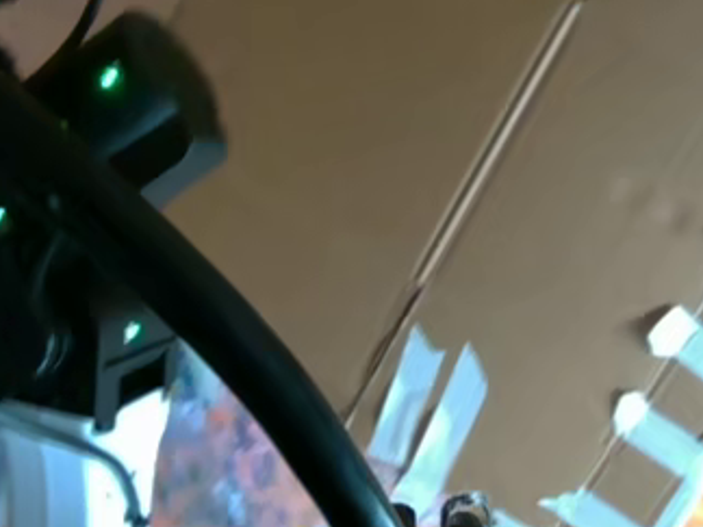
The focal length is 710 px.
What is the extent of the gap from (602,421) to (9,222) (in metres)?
0.715

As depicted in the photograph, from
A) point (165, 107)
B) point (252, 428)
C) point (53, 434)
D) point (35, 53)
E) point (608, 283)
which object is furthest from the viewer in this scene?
point (252, 428)

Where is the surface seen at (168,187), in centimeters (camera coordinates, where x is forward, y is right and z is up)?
(32.4, -7.9, 3.3)

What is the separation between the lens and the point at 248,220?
930mm

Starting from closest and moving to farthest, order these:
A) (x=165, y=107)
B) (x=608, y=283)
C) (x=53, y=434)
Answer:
(x=165, y=107) < (x=53, y=434) < (x=608, y=283)

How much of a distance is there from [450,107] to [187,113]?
1.902 feet

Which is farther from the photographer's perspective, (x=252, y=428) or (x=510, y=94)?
(x=252, y=428)

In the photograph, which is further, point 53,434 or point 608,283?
point 608,283

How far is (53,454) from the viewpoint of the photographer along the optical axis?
34.0 centimetres

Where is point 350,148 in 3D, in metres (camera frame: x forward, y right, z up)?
(0.885, 0.001, 0.141)

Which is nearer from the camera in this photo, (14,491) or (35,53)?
(14,491)

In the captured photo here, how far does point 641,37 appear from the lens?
2.554 ft

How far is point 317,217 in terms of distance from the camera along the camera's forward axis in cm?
90.5

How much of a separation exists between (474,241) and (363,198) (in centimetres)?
14.8

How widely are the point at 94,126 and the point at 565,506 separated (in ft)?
2.472

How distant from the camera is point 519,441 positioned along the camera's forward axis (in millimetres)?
861

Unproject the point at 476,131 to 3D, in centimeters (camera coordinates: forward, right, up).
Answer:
(84.1, 15.1, 15.8)

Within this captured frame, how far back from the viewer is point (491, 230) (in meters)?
0.847

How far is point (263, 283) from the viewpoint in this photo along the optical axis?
0.935 metres

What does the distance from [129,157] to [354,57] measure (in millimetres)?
604

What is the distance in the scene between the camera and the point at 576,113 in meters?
0.807

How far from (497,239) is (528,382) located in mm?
182

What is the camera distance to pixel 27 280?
0.309 m
